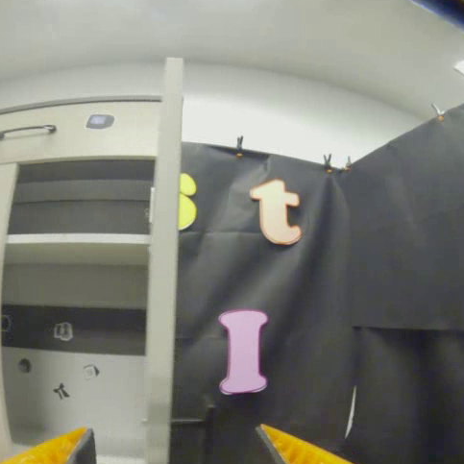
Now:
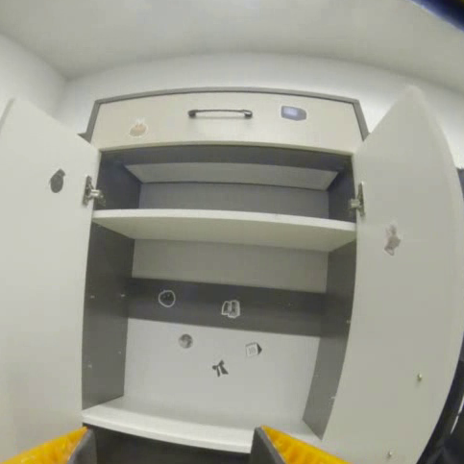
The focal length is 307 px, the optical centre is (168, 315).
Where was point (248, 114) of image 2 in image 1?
[52, 129]
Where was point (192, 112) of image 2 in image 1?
[1, 134]
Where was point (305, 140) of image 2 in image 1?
[109, 149]
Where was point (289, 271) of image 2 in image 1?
[118, 288]
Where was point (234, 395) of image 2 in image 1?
[78, 418]
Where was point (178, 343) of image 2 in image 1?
[18, 368]
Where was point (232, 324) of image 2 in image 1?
[67, 346]
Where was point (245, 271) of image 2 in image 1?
[72, 291]
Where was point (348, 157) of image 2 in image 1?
[152, 161]
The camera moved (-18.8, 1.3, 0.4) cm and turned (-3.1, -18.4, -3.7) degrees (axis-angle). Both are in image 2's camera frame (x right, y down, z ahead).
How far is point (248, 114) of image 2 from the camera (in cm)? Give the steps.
Same point in image 1: (52, 129)
Lens distortion: too large to triangulate
Estimated depth ≈ 43.2 cm
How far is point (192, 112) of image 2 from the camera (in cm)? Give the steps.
Same point in image 1: (1, 134)
Lens distortion: too large to triangulate
Estimated depth ≈ 45.4 cm
